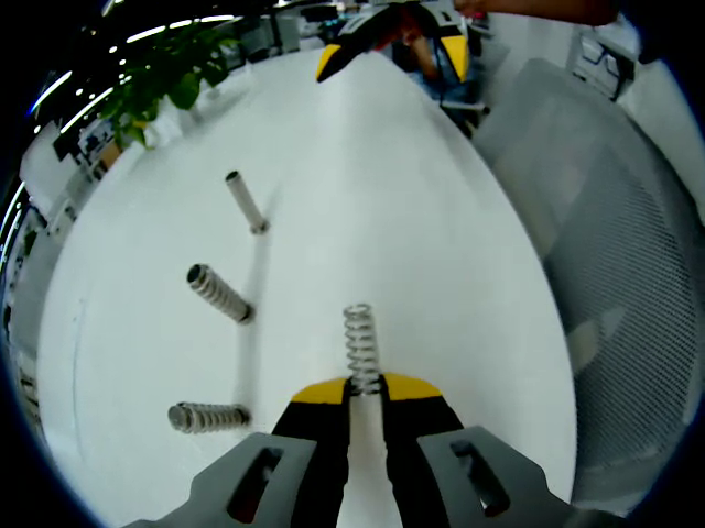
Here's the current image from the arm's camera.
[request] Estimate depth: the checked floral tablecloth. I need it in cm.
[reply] There isn't a checked floral tablecloth in this view.
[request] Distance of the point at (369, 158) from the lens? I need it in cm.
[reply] About 22.0 centimeters.
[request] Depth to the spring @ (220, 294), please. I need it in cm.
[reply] About 11.3 centimeters.
